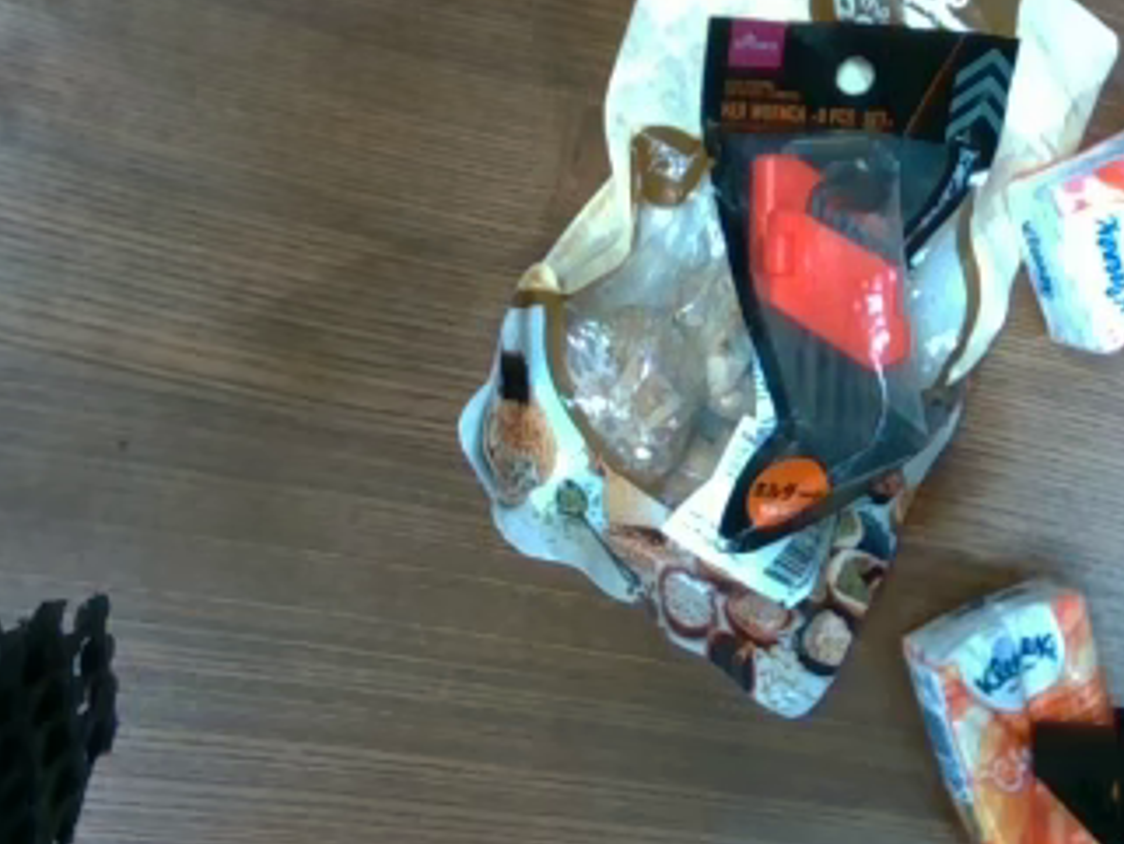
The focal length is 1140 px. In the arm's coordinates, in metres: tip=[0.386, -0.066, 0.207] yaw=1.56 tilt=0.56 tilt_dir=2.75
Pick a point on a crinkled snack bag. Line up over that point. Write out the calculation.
Crinkled snack bag: pixel (618, 422)
Going straight down, the gripper lands at: (454, 463)
Gap right in the image ~ 0.039 m
Gap up in the image ~ 0.013 m
Image right, in the arm's axes = (cos(yaw), sin(yaw)) = (cos(1.56), sin(1.56)) = (0.011, 1.000)
Image up, in the arm's axes = (-sin(yaw), cos(yaw)) = (-1.000, 0.011)
Move = gap right * image right + gap up * image up = 0.039 * (0.011, 1.000) + 0.013 * (-1.000, 0.011) = (-0.013, 0.039) m
Target = tip + move = (0.386, -0.066) + (-0.013, 0.039) = (0.373, -0.027) m
Distance to move = sqrt((-0.013)**2 + 0.039**2) = 0.041 m
Lined up before moving (within 0.02 m)? 0.041 >= 0.02, so no
